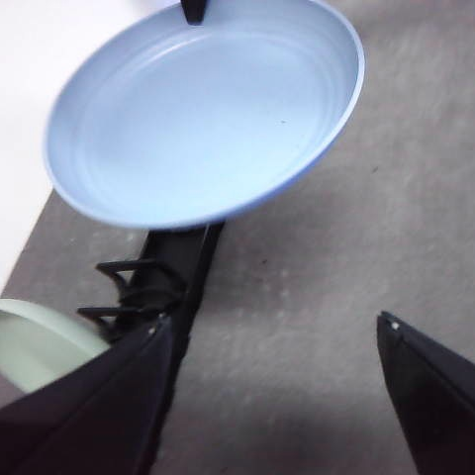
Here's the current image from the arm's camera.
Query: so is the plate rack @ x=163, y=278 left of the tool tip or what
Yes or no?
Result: Yes
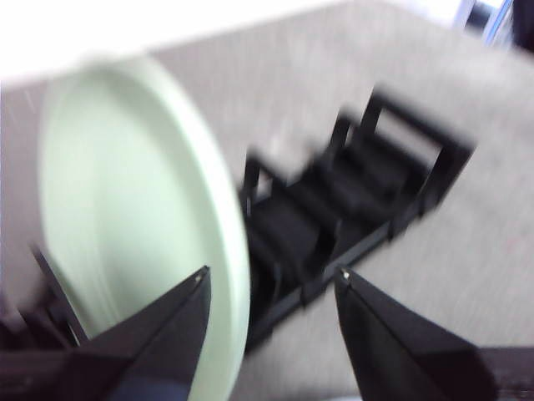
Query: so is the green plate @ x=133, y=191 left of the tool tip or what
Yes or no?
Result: Yes
